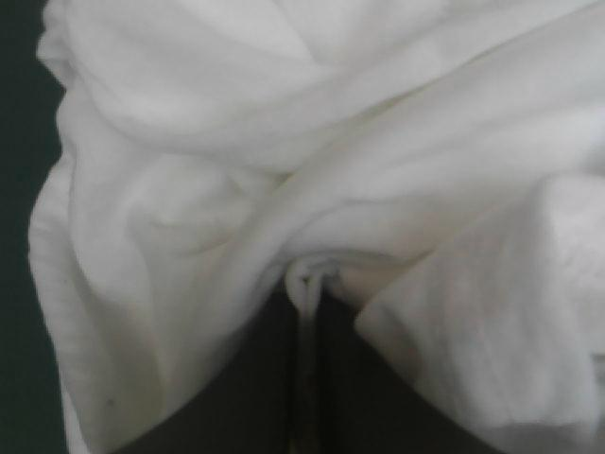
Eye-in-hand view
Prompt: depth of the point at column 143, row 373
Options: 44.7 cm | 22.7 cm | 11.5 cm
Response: 11.5 cm

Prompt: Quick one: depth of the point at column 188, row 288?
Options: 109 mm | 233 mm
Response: 109 mm

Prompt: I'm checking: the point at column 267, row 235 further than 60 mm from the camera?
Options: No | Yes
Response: Yes

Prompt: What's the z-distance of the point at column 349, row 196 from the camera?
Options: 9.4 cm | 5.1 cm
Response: 9.4 cm

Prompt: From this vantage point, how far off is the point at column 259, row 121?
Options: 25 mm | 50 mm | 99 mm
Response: 99 mm

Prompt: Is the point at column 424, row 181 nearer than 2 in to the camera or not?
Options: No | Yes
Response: No

